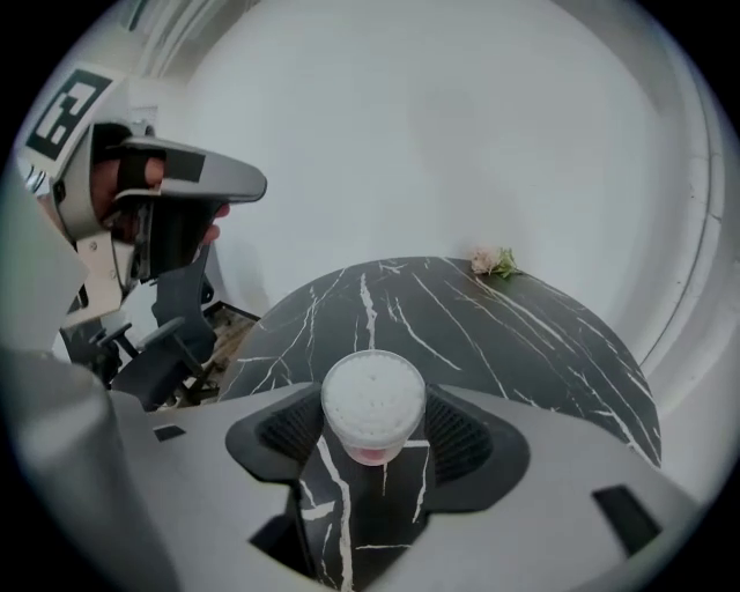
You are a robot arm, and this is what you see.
Query: The container at (x=372, y=405) — depth, in cm? Tell me briefly.
Result: I'd estimate 8.0 cm.
Query: Depth-wise, which is further back, the spot at pixel (x=230, y=179) or the spot at pixel (x=291, y=228)? Tell me briefly.
Result: the spot at pixel (x=291, y=228)
Query: At what distance from the camera does the spot at pixel (x=256, y=386) appear, in cm? Tell me briefly.
Result: Maybe 20.1 cm.
Query: i need the depth for the spot at pixel (x=517, y=289)
(in cm) Tell me briefly.
Result: I'd say 40.4 cm.
Query: Relative to the camera, is the spot at pixel (x=463, y=349) farther off than the spot at pixel (x=256, y=308)? Answer yes or no.
Result: no
Query: 10 cm: is the spot at pixel (x=256, y=377) farther than that from the camera? Answer yes or no.
Result: yes
